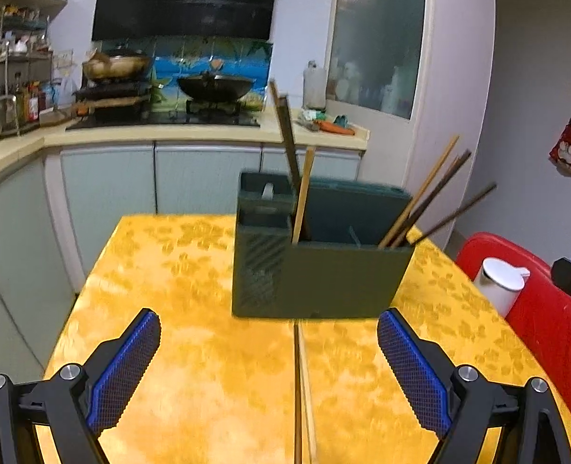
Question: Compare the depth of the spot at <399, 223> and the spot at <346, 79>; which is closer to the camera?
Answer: the spot at <399, 223>

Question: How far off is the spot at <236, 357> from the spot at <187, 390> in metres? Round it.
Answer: about 0.07 m

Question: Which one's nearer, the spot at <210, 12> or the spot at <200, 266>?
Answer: the spot at <200, 266>

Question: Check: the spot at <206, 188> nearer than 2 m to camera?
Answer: yes

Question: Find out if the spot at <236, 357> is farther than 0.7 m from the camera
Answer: no

